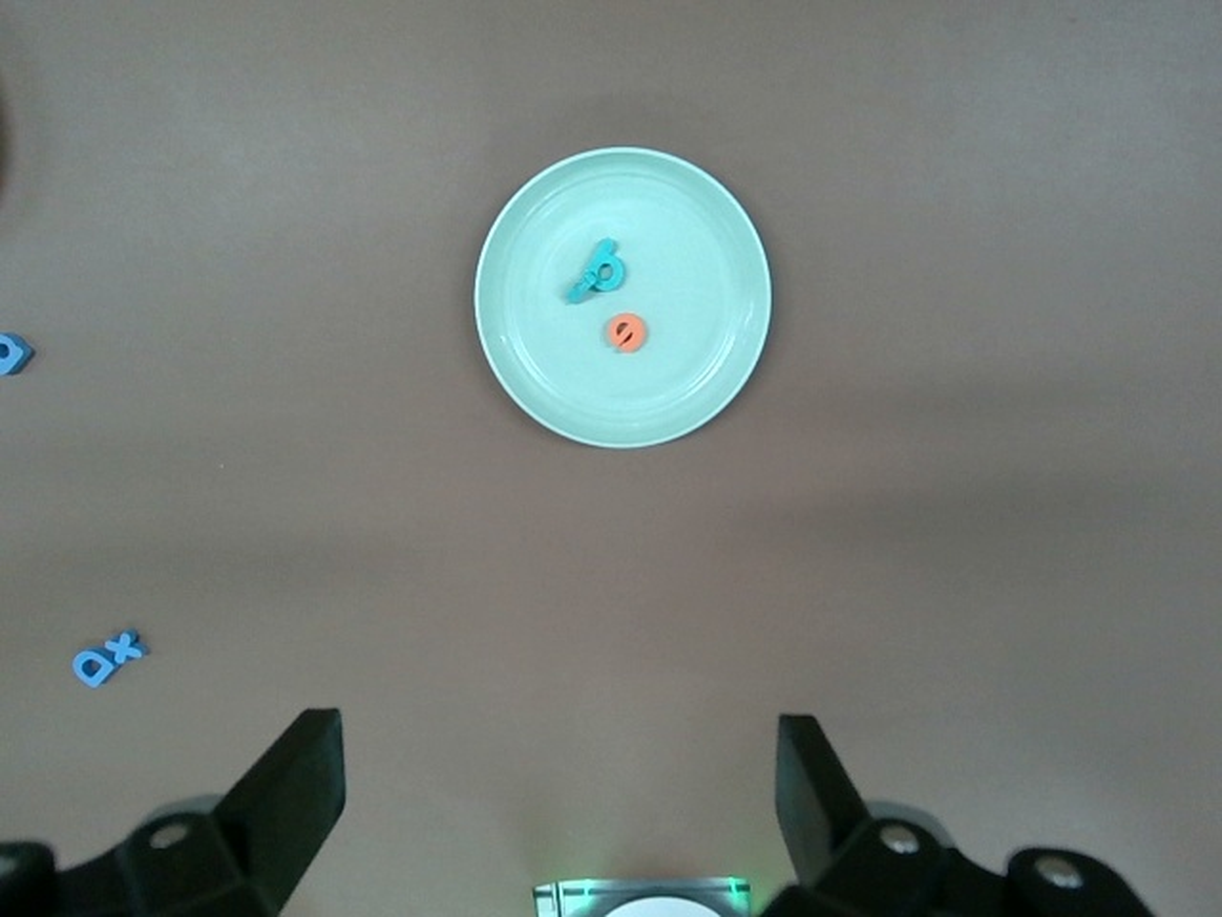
Side to side, the width of the mint green plate is about 8 inches.
The distance between the camera and the mint green plate comes out to 20 inches.
